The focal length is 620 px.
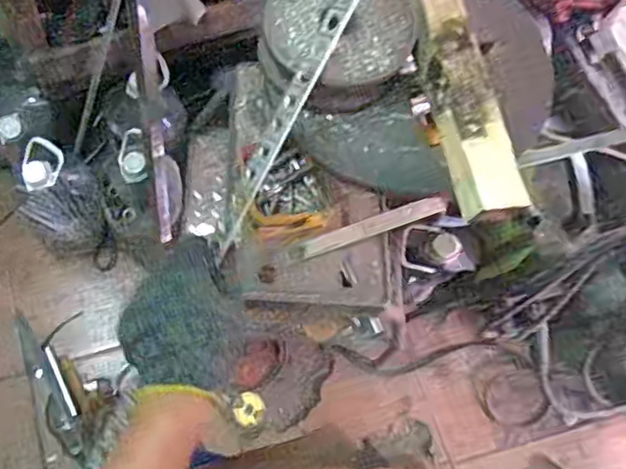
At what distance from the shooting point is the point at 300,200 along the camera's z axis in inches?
36.04

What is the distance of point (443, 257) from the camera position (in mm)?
1119

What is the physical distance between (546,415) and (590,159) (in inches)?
22.73

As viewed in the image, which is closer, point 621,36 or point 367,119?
point 367,119

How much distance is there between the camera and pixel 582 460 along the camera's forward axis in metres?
1.405

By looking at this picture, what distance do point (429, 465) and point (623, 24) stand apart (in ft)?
2.874

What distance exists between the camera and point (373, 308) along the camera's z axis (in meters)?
0.929

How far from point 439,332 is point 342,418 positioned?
0.882ft

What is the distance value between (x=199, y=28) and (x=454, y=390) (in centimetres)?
89.5

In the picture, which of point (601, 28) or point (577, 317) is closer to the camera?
point (601, 28)

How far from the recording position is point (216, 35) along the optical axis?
1.059m

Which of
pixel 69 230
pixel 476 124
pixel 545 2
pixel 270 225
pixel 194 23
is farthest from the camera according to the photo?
pixel 69 230

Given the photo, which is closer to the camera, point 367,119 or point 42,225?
point 367,119

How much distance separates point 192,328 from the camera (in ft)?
4.353

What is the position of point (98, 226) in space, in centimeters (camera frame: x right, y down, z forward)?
(-47.0, -1.7, 128.9)

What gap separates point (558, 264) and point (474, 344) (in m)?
0.315

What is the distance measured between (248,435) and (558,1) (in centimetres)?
99.2

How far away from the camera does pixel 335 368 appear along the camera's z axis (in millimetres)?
1354

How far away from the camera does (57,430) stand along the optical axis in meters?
1.266

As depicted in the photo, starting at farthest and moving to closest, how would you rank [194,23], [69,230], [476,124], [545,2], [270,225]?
[69,230]
[545,2]
[194,23]
[270,225]
[476,124]

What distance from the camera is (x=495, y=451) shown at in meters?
1.379

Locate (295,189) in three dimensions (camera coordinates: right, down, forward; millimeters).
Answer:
(-31, -67, 913)

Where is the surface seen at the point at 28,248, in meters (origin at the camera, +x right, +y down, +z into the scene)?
(-0.633, 0.034, 1.283)
